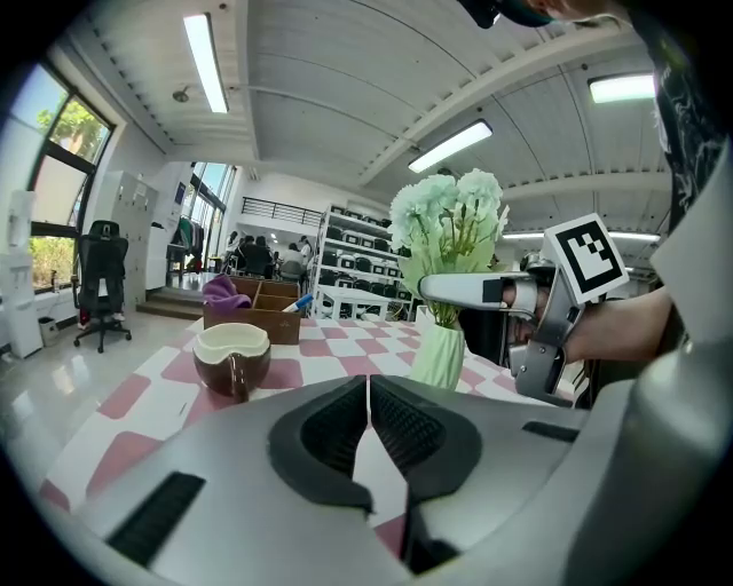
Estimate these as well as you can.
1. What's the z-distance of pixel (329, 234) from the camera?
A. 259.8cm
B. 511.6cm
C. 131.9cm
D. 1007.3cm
A
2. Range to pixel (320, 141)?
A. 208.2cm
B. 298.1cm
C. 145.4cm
A
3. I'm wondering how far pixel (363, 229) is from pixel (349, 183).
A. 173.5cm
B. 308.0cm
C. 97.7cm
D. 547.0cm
C
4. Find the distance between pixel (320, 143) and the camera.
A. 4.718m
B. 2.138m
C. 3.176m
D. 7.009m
B
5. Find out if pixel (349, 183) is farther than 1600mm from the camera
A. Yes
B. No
A
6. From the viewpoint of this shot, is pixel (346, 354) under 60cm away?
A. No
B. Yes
B
